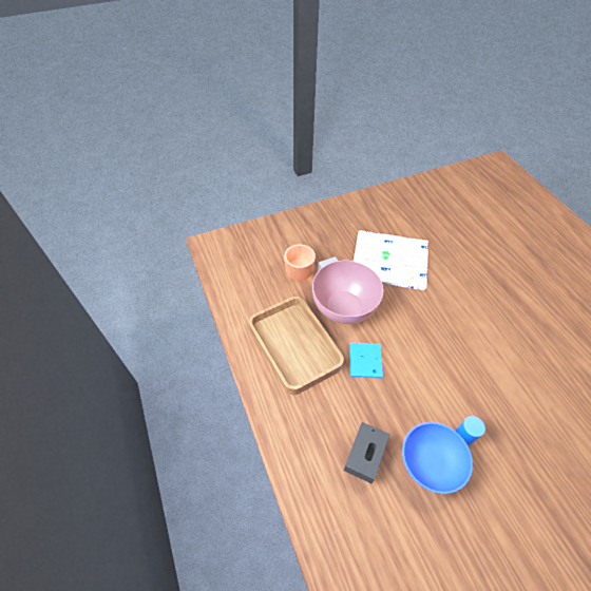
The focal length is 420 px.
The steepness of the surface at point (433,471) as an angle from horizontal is 1 degree.
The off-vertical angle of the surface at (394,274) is 90 degrees.
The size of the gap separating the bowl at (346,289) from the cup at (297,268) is 0.042 meters.
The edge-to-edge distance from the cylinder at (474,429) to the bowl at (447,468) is 0.011 meters.
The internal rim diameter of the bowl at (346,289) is 0.167 meters.
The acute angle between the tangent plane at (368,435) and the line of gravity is 89 degrees.
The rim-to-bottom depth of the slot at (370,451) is 0.024 meters.
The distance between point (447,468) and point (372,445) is 0.156 meters.
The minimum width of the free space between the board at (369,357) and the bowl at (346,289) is 0.045 meters.
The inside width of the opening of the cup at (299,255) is 0.072 meters.
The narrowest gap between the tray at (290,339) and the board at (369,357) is 0.019 meters.
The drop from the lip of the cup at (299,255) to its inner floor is 0.052 meters.
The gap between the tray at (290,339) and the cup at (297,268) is 0.073 meters.
